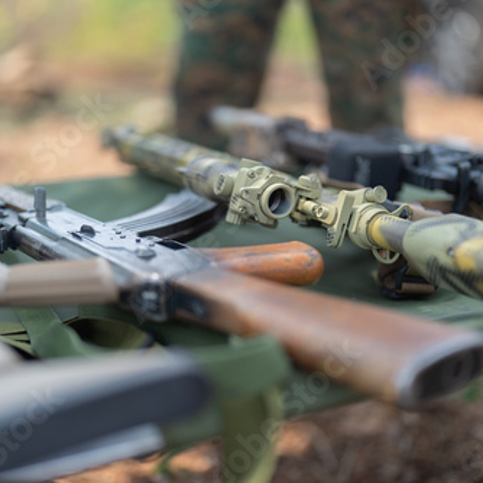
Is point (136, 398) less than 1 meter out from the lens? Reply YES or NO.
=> YES.
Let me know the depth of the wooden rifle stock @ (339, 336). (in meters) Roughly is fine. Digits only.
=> 0.63
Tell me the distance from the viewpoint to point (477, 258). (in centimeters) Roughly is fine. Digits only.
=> 72
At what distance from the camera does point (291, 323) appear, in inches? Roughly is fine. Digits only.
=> 26
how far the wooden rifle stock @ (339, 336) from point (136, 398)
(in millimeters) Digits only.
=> 136
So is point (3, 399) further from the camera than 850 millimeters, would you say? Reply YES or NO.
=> NO.
